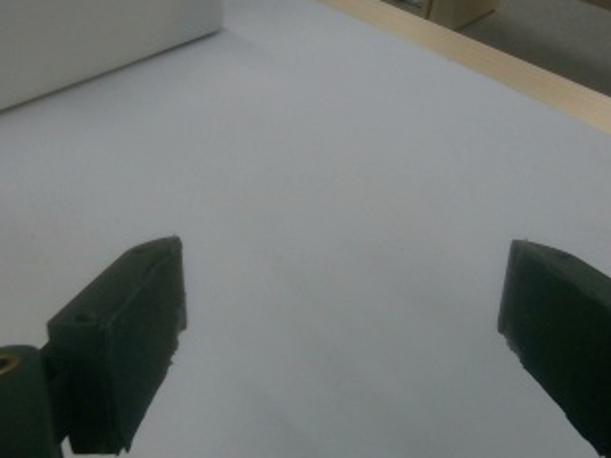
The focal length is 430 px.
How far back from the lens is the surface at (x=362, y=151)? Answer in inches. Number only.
12.0

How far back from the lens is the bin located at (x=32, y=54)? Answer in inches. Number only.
12.0

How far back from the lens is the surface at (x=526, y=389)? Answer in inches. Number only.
7.8

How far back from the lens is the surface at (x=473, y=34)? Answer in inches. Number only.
75.6

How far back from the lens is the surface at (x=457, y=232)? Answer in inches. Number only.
10.2

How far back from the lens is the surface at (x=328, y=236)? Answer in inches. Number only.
10.0

